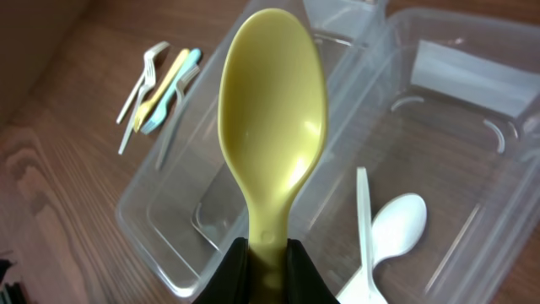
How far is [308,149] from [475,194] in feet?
0.742

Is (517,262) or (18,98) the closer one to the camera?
(517,262)

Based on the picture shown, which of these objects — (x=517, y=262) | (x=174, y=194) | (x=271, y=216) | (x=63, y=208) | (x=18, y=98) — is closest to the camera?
(x=271, y=216)

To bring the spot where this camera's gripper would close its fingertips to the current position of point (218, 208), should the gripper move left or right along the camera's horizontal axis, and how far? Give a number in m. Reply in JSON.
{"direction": "left", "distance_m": 0.060}

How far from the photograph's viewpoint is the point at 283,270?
8.3 centimetres

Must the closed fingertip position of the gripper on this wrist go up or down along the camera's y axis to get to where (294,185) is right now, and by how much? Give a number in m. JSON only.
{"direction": "up", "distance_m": 0.024}

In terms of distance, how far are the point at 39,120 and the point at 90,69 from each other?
0.164 m

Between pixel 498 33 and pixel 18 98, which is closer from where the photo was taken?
pixel 498 33

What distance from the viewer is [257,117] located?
89mm

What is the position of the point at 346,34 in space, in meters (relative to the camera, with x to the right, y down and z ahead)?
(0.092, -0.137, 0.318)

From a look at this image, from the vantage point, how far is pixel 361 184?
0.270 metres

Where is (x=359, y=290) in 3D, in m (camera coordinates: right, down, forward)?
(0.082, 0.124, 0.244)

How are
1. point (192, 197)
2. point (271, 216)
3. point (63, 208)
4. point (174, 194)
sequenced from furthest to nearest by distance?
point (63, 208) > point (192, 197) > point (174, 194) > point (271, 216)

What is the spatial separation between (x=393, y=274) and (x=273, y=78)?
230 millimetres

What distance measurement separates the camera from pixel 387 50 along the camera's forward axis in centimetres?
23.3

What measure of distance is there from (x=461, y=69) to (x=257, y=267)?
0.235 meters

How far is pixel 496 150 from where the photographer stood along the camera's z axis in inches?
9.35

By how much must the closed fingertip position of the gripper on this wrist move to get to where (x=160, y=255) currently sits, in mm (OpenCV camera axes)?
(-95, 59, 149)

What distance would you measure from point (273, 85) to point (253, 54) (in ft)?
0.038

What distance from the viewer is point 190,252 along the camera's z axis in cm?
28.4

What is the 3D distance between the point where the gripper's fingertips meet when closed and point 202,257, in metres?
0.252

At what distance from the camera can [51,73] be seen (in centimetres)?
63.2

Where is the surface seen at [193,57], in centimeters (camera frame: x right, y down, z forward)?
(-11.6, -14.8, 43.0)

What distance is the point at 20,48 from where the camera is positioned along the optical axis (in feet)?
2.043

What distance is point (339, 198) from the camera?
11.03 inches

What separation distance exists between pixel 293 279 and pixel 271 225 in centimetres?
2.1
